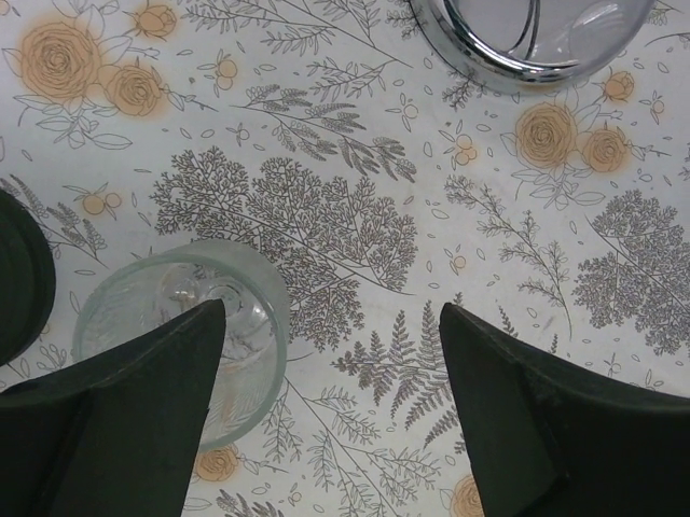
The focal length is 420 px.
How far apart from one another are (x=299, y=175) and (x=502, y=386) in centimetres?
17.8

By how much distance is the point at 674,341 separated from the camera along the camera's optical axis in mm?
279

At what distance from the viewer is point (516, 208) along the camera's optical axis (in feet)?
0.85

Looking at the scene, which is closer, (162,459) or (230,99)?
(162,459)

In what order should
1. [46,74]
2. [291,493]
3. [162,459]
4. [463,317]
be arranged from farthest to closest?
1. [291,493]
2. [46,74]
3. [463,317]
4. [162,459]

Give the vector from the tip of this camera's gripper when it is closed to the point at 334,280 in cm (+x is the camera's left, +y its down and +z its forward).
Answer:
(0.0, -0.7, 10.3)

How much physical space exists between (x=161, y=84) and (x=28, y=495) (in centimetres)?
22.4

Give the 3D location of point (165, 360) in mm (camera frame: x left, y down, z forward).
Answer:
(40, 23, 99)

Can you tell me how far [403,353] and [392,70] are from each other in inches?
6.64

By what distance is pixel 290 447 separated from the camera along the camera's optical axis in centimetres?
26.1

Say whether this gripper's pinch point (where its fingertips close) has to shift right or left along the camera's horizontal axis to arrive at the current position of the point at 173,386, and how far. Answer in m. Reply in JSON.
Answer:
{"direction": "left", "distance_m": 0.039}

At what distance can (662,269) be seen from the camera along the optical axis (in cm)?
27.3

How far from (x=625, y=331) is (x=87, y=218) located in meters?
0.34

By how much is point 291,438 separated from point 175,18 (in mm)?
252

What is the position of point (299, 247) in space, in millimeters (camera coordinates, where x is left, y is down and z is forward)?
(22, -9, 249)

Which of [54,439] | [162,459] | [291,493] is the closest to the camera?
[54,439]

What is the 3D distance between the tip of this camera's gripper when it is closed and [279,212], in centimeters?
11.2

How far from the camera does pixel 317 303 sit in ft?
0.83

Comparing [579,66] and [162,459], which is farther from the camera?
[579,66]

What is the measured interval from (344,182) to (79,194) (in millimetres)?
149

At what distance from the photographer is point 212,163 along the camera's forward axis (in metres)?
0.24

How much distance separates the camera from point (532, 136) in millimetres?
255

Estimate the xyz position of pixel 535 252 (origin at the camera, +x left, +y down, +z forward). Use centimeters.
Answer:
(-12.4, -0.6, 26.3)

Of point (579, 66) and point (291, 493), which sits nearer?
point (579, 66)

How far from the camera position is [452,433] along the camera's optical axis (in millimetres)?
270

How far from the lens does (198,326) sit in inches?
4.86

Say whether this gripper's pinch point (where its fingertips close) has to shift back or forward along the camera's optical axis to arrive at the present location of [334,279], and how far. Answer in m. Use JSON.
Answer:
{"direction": "forward", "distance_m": 0.103}
